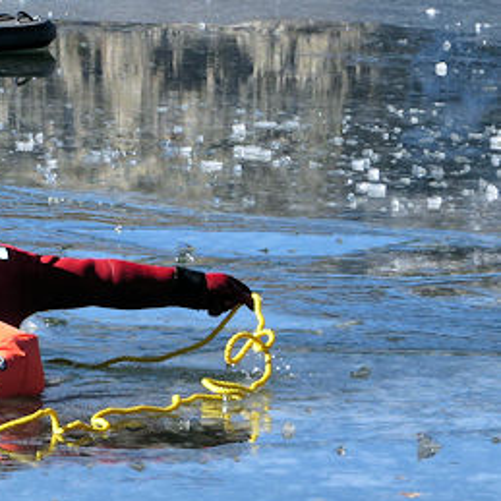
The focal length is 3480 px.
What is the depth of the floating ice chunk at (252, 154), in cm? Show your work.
Edge pixels: (232, 151), (272, 155)
True size ~ 33.6 cm
Size in the image = sqrt((272 - 232)**2 + (155 - 151)**2) = 40 px
Distance = focal length * true size / size in the image = 3480 * 33.6 / 40 = 2923.2 cm
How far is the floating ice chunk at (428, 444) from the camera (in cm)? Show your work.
Edge pixels: (425, 432), (425, 459)
True size ~ 9.3 cm
Size in the image = 459 - 432 = 27 px
Distance = focal length * true size / size in the image = 3480 * 9.3 / 27 = 1198.7 cm
